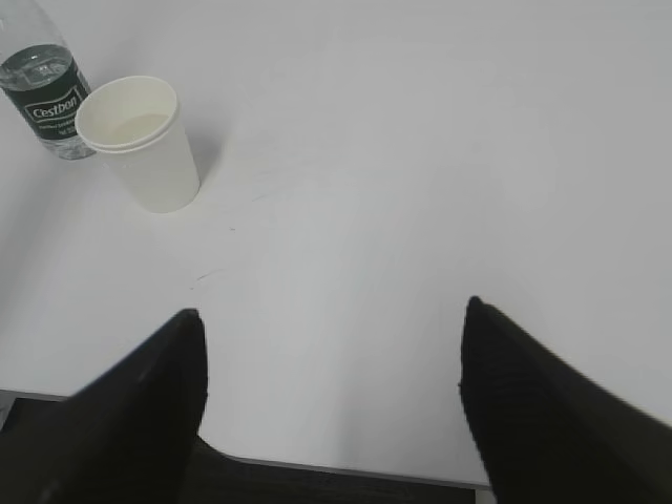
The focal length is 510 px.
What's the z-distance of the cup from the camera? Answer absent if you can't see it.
That's 354 mm.

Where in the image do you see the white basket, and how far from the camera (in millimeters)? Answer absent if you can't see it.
absent

